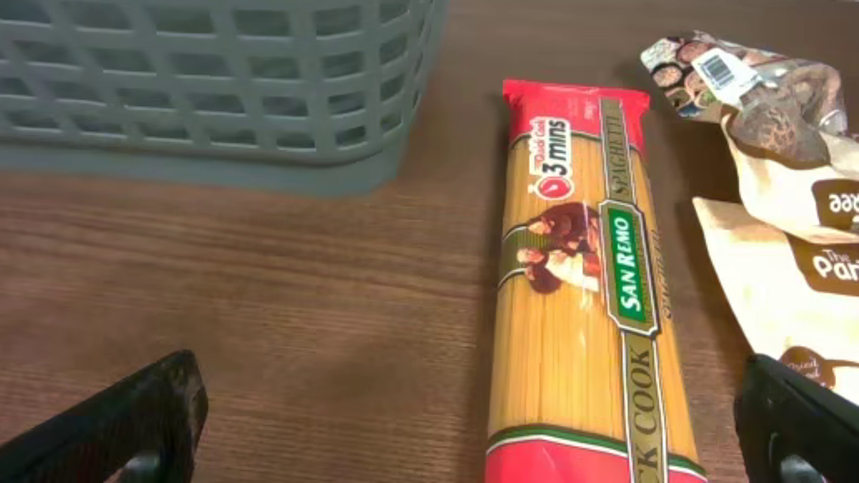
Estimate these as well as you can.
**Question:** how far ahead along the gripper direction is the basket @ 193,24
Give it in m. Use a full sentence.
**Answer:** In the pointing direction, the distance still to close between the jaws and the basket @ 193,24 is 0.174 m.

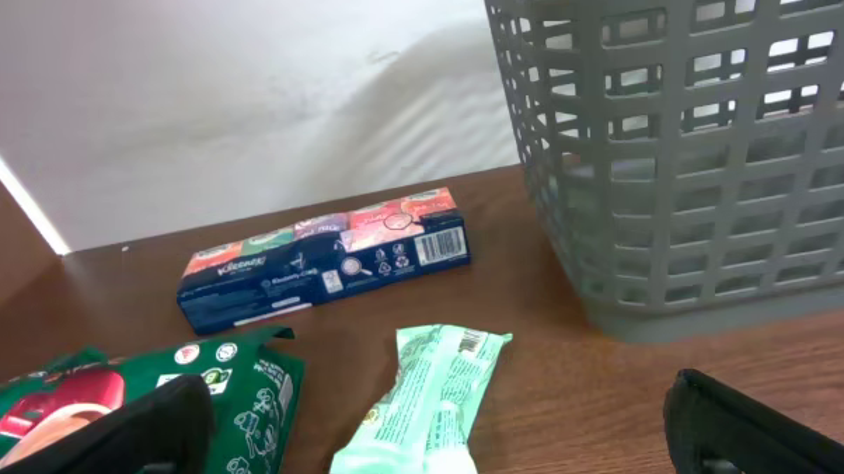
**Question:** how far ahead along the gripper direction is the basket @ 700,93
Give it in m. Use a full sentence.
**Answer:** In the pointing direction, the distance still to close between the jaws and the basket @ 700,93 is 0.142 m.

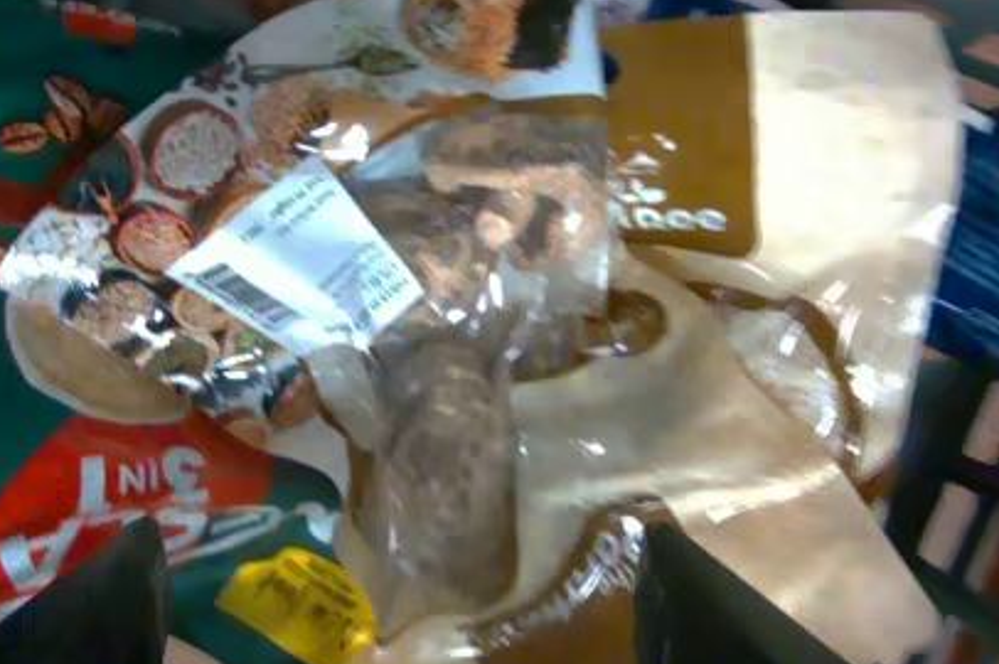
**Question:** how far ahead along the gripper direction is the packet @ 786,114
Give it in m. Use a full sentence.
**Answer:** In the pointing direction, the distance still to close between the jaws and the packet @ 786,114 is 0.119 m.

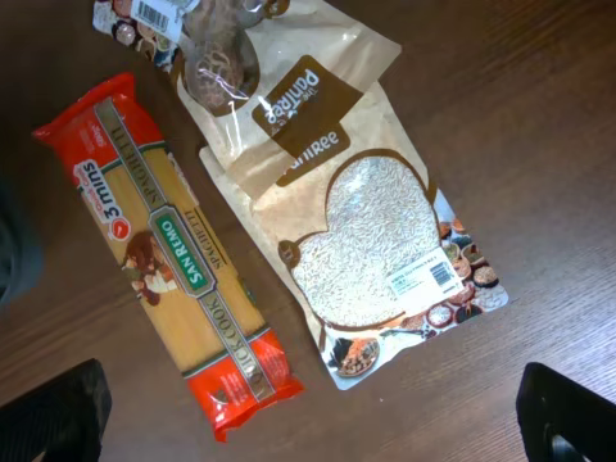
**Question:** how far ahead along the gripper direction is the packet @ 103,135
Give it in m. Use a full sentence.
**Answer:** In the pointing direction, the distance still to close between the jaws and the packet @ 103,135 is 0.271 m.

